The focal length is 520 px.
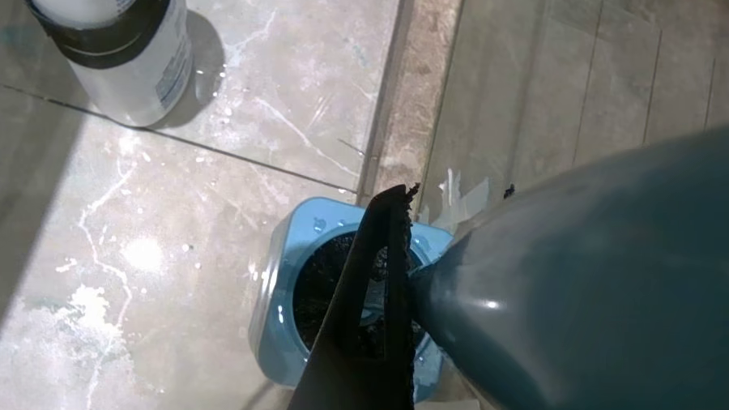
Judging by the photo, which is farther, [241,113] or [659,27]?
[659,27]

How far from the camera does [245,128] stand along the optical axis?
427 mm

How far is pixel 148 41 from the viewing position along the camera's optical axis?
31.1 cm

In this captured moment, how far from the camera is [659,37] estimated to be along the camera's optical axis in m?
0.53

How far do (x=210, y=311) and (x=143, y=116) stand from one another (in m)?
0.15

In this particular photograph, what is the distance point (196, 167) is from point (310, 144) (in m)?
0.09

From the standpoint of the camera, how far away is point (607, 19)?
521 millimetres

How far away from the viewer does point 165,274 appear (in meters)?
0.41

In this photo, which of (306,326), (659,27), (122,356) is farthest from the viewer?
(659,27)

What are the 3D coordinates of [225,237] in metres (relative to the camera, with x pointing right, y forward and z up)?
(-0.108, 0.419, -0.026)

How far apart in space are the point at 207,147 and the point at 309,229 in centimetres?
19.5

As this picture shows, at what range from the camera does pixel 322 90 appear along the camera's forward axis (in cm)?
44.2

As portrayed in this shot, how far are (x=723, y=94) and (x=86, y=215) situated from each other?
625 millimetres

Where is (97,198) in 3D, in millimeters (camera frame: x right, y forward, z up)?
(-200, 408, 4)

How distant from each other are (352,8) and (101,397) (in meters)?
0.36

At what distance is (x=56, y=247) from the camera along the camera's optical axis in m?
0.40

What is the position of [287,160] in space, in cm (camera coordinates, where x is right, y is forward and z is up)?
(-6.1, 42.8, 3.6)

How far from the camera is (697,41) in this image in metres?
0.54

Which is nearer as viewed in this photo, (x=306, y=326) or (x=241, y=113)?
(x=306, y=326)

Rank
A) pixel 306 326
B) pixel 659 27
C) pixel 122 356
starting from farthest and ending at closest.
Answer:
pixel 659 27, pixel 122 356, pixel 306 326

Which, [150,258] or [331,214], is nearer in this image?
[331,214]

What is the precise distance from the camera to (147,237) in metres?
0.41

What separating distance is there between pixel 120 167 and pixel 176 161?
0.135 ft
